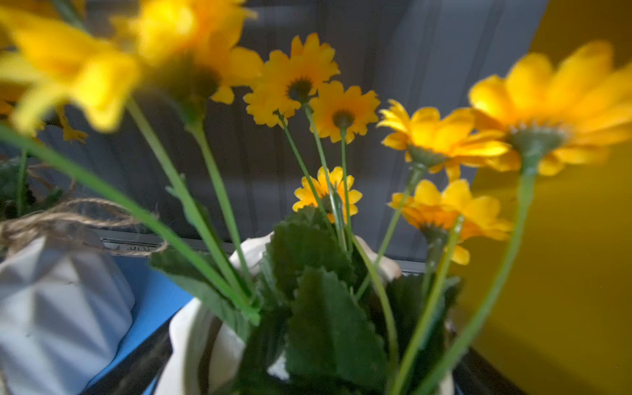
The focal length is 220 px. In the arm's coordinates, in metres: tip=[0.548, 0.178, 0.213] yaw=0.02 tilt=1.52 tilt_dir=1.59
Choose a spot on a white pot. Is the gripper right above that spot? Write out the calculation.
White pot: pixel (66, 297)
Where the gripper would land: (309, 320)
Offset right in the picture ≈ -0.122 m
Offset up in the picture ≈ 0.014 m
Picture right, in the arm's axes = (cos(yaw), sin(yaw)) = (cos(0.02), sin(0.02)) = (1.000, 0.020)
Picture up, in the arm's axes = (-sin(yaw), cos(yaw)) = (-0.020, 1.000)
Move = offset right · picture right + offset up · picture up = -0.122 · (1.000, 0.020) + 0.014 · (-0.020, 1.000) = (-0.122, 0.012) m
Goal = tip + move = (0.548, 0.178) + (-0.122, 0.012) = (0.426, 0.190) m
Length of the move = √((-0.122)² + 0.012²) = 0.123 m
Lined up (within 0.02 m)? 0.123 ≥ 0.02, so no
